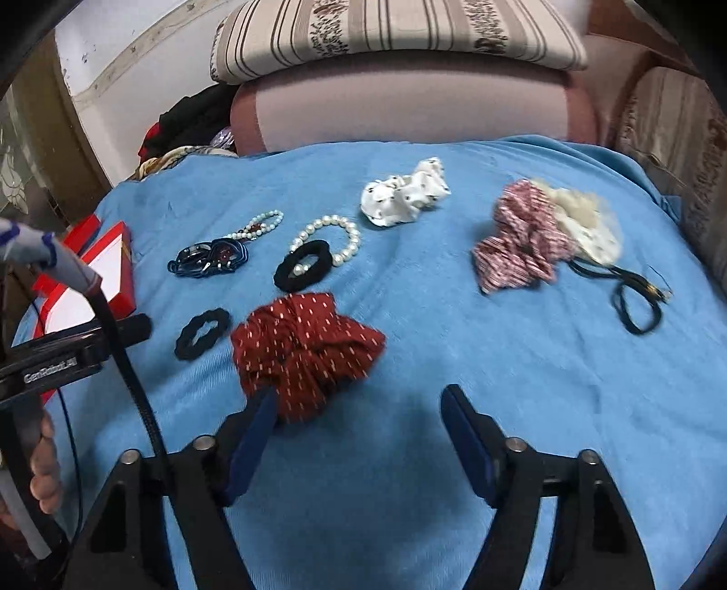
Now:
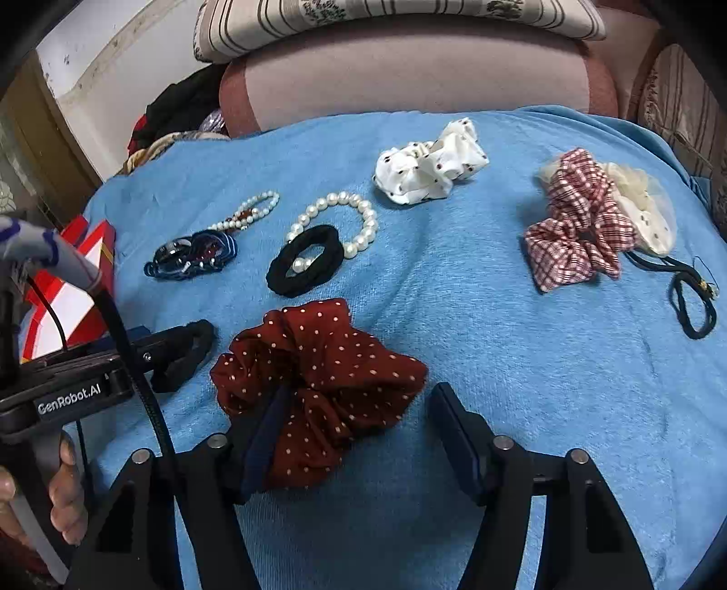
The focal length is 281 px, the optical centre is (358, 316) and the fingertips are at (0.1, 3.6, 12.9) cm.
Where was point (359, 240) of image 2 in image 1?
[345, 253]
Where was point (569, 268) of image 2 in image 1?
[506, 274]
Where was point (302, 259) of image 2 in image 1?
[301, 265]
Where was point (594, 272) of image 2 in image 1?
[531, 278]
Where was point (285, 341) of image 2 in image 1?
[288, 315]
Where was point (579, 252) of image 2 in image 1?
[516, 262]
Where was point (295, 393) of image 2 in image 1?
[293, 352]
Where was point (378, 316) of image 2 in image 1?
[354, 307]
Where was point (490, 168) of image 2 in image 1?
[455, 196]
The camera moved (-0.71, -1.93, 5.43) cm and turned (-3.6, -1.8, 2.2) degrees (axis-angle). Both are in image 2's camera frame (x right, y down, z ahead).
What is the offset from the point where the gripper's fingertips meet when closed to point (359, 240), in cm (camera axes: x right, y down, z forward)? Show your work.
Same point in image 1: (345, 253)
Lens distortion: small
Corrected for the turn = (345, 253) rotated by (3.6, 1.8, -2.2) degrees = (351, 235)
Parallax in x = 351 − 359 = -8 px, too small to triangulate
Depth by eye ≈ 17.3 cm
Right of the camera = (x − centre x) × depth / focal length = (359 − 358) × 17.3 / 281 = 0.1 cm
Down from the camera = (y − centre y) × depth / focal length = (240 − 316) × 17.3 / 281 = -4.7 cm
From the fingertips = (right, down, depth) − fingertips = (0.1, -4.7, 17.3) − (0.1, 3.6, 12.9) = (0.0, -8.3, 4.4) cm
If I closed now, would that point be between the fingertips? no
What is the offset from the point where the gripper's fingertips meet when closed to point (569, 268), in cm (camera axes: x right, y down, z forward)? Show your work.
Same point in image 1: (506, 274)
Lens distortion: too large to triangulate
Depth by eye ≈ 12.7 cm
Right of the camera ≈ 12.2 cm
Down from the camera ≈ -2.8 cm
From the fingertips = (right, down, depth) − fingertips = (12.2, -2.8, 12.7) − (0.1, 3.6, 12.9) = (12.1, -6.4, -0.2) cm
If I closed now, would that point be between the fingertips? no
